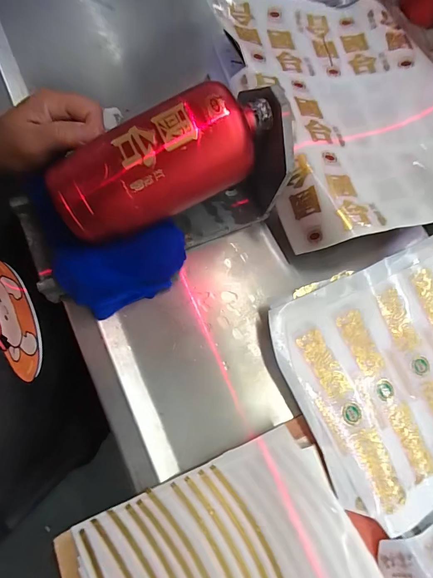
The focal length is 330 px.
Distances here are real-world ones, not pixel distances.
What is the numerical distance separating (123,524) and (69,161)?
0.30m

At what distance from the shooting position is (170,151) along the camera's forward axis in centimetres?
25.0

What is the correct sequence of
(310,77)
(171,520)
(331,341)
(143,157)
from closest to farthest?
(143,157)
(171,520)
(331,341)
(310,77)

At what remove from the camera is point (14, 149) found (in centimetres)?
29.1

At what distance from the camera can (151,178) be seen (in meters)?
0.25

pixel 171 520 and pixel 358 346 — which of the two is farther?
pixel 358 346

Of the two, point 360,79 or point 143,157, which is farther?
point 360,79

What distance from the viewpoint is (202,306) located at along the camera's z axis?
34.8 cm

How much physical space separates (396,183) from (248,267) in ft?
0.57

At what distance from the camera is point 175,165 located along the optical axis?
0.847 ft

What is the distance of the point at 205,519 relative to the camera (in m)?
0.29

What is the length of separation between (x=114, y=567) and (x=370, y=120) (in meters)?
0.50

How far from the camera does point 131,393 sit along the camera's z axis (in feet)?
1.05

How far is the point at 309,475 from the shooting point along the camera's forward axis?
0.30 m

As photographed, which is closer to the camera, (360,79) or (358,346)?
(358,346)

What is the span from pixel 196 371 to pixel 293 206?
19.3cm

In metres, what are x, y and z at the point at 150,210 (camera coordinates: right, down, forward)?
(-0.057, -0.068, 0.287)

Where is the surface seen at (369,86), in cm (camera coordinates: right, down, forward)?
(17.6, -23.4, 38.4)

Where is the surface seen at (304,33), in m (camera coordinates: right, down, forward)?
(0.102, -0.298, 0.388)

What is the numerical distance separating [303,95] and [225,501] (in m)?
0.41

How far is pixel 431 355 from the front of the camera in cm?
34.8

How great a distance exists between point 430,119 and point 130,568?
52.7 cm

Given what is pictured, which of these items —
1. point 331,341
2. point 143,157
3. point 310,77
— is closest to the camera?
point 143,157
